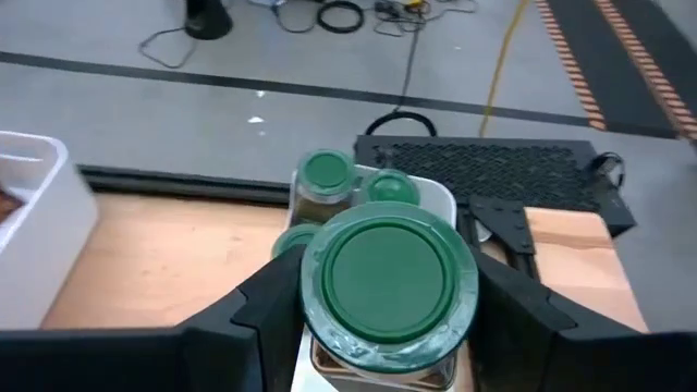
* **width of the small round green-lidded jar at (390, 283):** 0.042 m
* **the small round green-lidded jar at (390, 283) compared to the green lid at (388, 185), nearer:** The small round green-lidded jar
